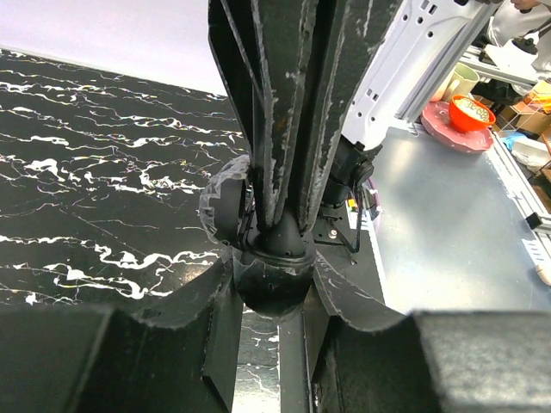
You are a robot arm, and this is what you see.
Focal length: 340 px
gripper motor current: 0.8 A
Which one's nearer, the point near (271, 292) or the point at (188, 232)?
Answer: the point near (271, 292)
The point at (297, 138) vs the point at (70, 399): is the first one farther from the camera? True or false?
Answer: true
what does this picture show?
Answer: a black gripper held over a black surface with white marble veins, with a grey counter and some dishes off to the right.
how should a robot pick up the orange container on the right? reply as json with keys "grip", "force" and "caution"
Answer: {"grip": "hold it by the rim or sides and keep it level", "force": "gentle", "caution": "there's something inside, so don't tip it"}
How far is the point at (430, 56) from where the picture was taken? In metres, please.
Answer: 0.367 meters
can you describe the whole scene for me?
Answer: dark gripper parts fill the middle and bottom of the view, in front of a black marble-patterned surface with white veins. to the right there's a smooth grey counter with a few dishes near its far end, and clutter beyond it. a white panel with slots runs along the upper right.
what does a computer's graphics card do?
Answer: it handles the work of drawing images and video so they can be shown on a screen.
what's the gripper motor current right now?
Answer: 0.8 A
